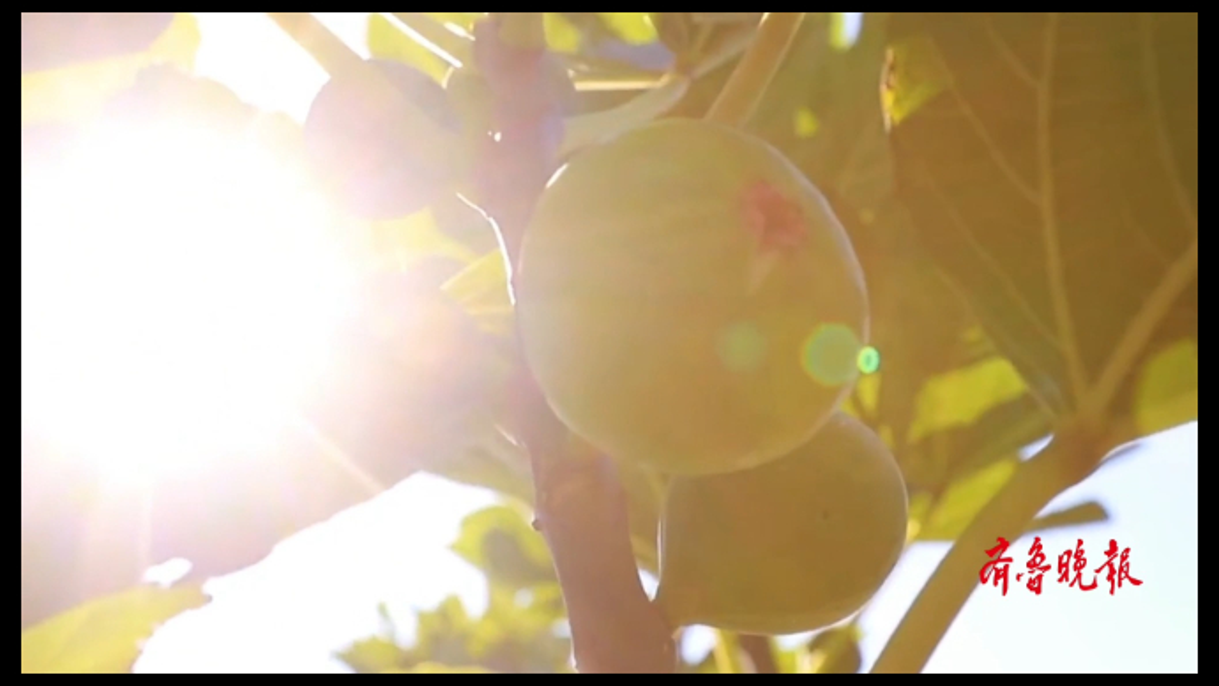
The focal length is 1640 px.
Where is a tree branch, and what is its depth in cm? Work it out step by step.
Position in the image: (548, 442)
Edges: (490, 18), (617, 670)
Size in pixels = √((617 − 490)² + (670 − 18)²) = 664 px
Physical size ≈ 9.6 cm
Distance from the camera = focal length × physical size / size in pixels = 1640 × 9.6 / 664 = 23.7 cm
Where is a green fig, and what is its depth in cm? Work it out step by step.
Position in the image: (689, 301)
Edges: (569, 163), (810, 435)
Size in pixels = √((810 − 569)² + (435 − 163)²) = 363 px
Physical size ≈ 5.1 cm
Distance from the camera = focal length × physical size / size in pixels = 1640 × 5.1 / 363 = 23.0 cm
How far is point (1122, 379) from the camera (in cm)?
28.8
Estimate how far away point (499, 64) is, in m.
0.250
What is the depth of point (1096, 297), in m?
0.291
